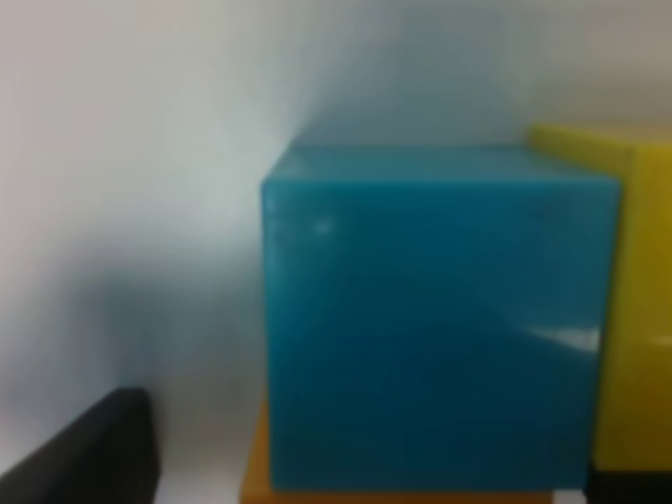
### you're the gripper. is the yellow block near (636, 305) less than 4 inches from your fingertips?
yes

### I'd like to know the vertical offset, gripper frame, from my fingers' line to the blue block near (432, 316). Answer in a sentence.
To line the gripper up with the blue block near (432, 316) in its own frame, it must move 1.6 inches up.

